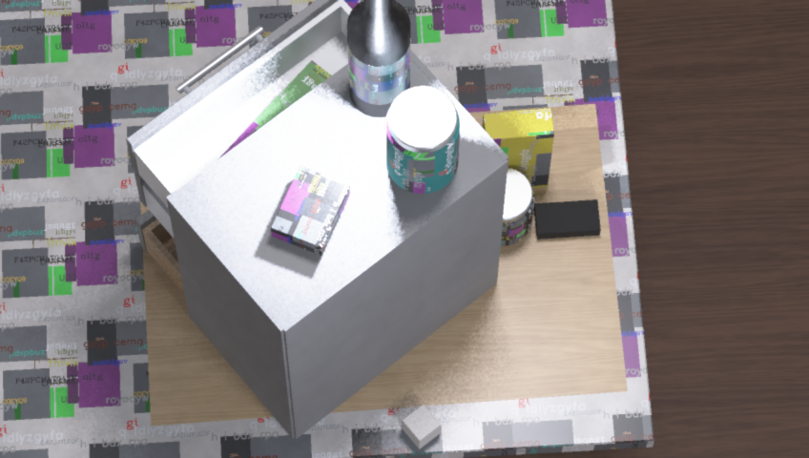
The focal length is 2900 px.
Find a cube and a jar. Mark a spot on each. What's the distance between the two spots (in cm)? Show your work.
Cube: pixel (421, 426), depth ≈ 386.1 cm
Jar: pixel (422, 140), depth ≈ 344.4 cm
Difference across the image ≈ 36.8 cm
Depth difference = 386.1 − 344.4 = 41.7 cm
Total distance = √(difference across the image² + depth difference²) = √(36.8² + 41.7²) = 55.6 cm
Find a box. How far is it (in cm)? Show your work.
Location: (310, 210)
Edges: (295, 244), (326, 176)
Size in pixels = √((326 − 295)² + (244 − 176)²) = 75 px
Physical size ≈ 9.4 cm
Distance = focal length × physical size ÷ size in pixels = 2900 × 9.4 ÷ 75 = 363.5 cm
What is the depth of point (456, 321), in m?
3.956
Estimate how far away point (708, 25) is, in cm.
500.8
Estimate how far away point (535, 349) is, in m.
3.941
